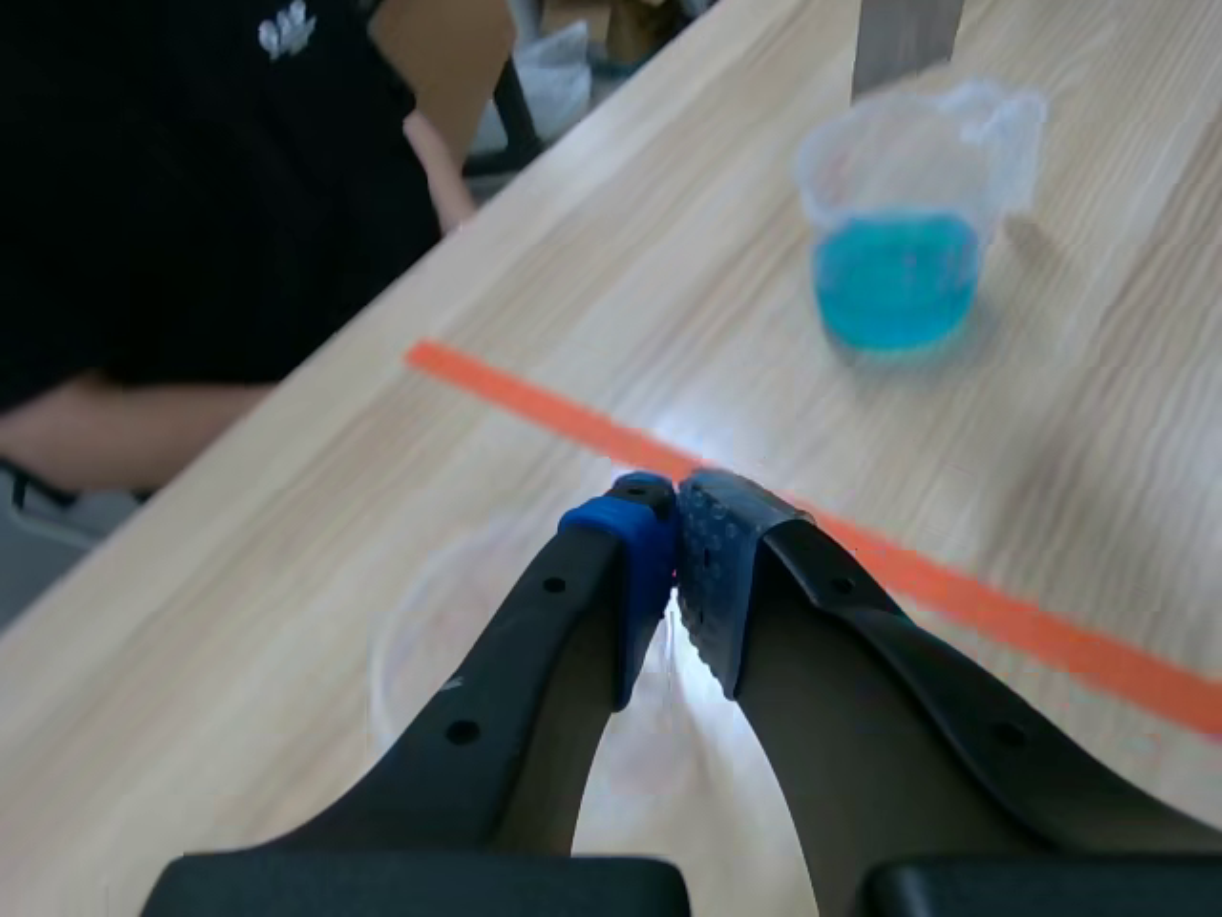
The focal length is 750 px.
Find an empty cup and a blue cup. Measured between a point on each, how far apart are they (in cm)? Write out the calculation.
Empty cup: at (428, 629), depth ≈ 24.9 cm
Blue cup: at (898, 260), depth ≈ 31.9 cm
Gap across the image ≈ 23.2 cm
Depth gap = 31.9 − 24.9 = 7.0 cm
Distance = √(gap across the image² + depth gap²) = √(23.2² + 7.0²) = 24.2 cm
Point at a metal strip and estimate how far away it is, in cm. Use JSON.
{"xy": [902, 37], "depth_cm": 26.6}
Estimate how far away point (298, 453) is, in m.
0.430
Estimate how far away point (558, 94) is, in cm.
195.1
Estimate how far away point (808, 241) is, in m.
0.437
